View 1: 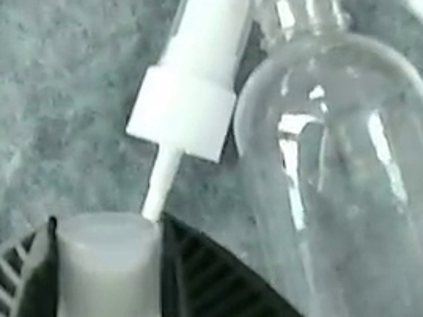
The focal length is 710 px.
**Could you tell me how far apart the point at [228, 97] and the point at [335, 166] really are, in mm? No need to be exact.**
31

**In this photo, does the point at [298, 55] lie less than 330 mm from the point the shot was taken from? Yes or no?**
yes

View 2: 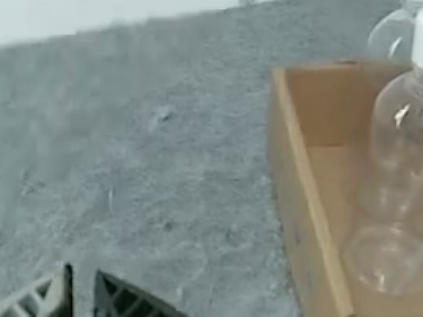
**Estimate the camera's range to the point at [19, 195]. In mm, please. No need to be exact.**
407

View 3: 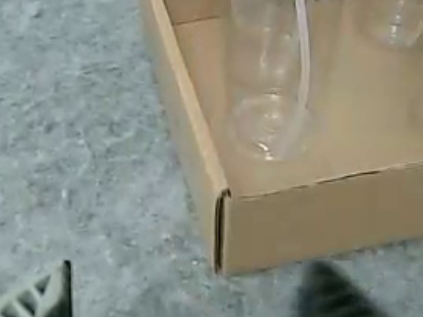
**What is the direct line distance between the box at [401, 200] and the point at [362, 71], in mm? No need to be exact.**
96

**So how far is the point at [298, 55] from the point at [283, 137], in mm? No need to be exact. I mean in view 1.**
19

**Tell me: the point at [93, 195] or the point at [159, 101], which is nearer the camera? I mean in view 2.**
point at [93, 195]

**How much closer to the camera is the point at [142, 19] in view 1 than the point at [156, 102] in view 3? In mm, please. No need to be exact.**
127

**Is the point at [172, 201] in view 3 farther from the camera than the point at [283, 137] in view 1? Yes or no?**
yes

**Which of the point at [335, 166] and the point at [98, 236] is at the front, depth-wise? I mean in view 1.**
point at [98, 236]

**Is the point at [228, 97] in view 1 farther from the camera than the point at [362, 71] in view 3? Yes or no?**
no

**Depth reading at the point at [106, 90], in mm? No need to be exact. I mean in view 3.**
303

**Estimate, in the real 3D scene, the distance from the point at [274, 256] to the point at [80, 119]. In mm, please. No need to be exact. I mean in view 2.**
173

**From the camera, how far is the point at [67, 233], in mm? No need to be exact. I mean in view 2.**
383

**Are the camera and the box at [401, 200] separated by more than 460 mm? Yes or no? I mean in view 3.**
no

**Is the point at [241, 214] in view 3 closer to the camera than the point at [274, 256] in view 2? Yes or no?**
yes

